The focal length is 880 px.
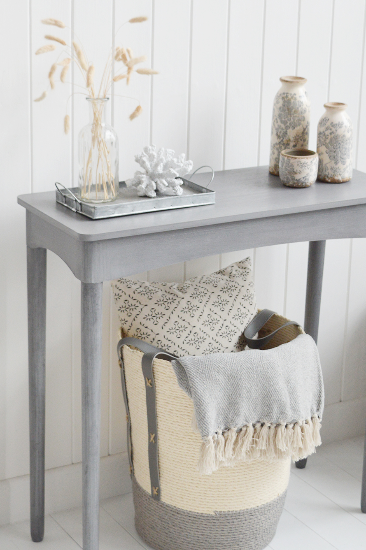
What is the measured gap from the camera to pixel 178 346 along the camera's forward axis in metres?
2.02

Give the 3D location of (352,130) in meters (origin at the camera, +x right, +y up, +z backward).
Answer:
(0.40, 0.34, -2.06)

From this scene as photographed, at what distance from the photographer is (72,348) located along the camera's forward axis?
2.19 meters

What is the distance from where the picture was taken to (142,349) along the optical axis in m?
1.94

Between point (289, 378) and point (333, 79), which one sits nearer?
point (289, 378)

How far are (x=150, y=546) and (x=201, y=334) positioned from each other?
534 millimetres

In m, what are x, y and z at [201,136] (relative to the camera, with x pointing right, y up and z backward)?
(0.05, 0.35, -2.18)

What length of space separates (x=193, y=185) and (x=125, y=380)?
487 mm

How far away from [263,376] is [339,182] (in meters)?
0.51

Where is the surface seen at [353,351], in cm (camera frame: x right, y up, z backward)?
(51, -23, -261)

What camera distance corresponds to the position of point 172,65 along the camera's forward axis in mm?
2092

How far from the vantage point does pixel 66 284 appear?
213 centimetres

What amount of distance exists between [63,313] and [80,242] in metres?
0.48

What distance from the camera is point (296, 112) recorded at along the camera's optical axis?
2052mm

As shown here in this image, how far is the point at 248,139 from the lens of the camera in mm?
2243

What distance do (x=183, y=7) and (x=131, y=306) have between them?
0.72 meters

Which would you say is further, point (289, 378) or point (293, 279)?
point (293, 279)

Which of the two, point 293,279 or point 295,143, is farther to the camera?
point 293,279

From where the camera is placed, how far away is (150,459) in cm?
201

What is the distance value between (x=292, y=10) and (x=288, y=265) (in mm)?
683

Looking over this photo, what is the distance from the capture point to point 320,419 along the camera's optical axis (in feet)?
6.54
